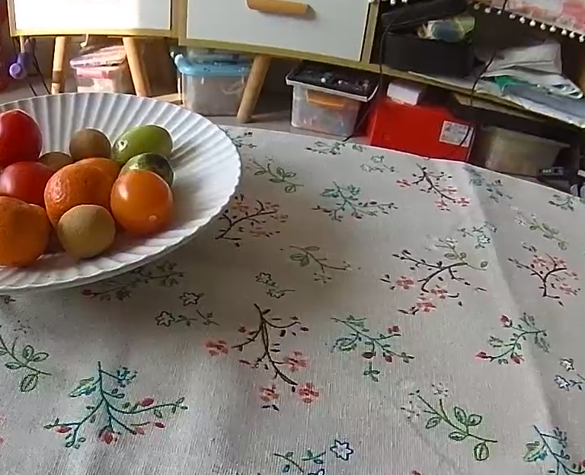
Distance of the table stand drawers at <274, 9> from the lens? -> I'd estimate 1.074 metres.
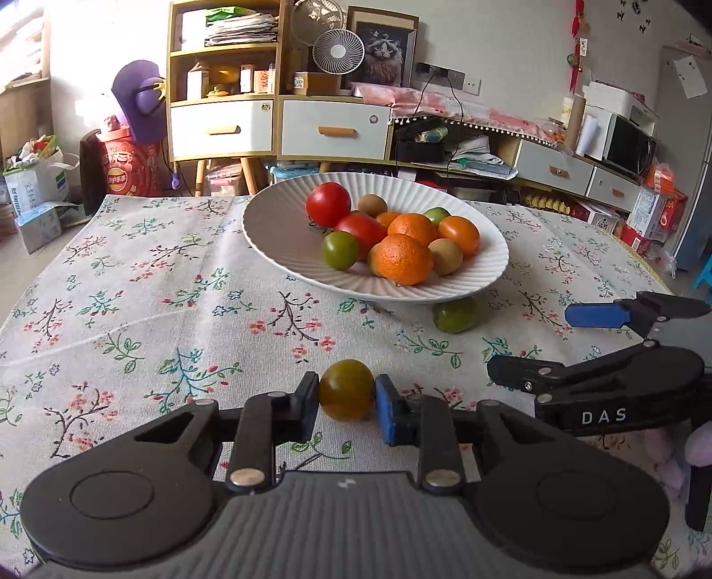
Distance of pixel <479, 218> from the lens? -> I'd estimate 0.278 metres.
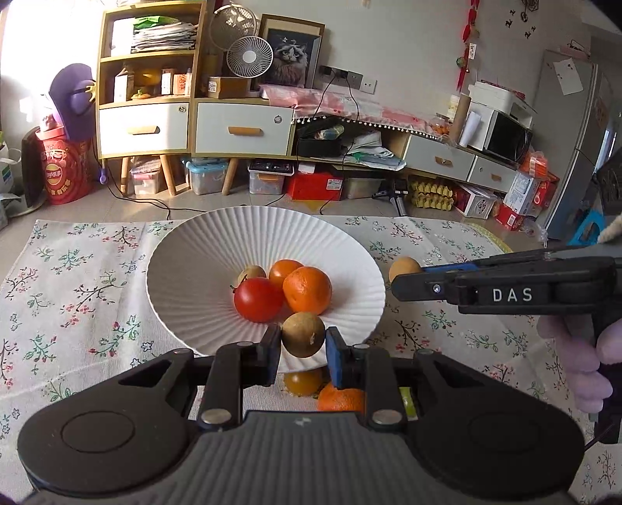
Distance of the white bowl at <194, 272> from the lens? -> I'd estimate 0.254 metres.
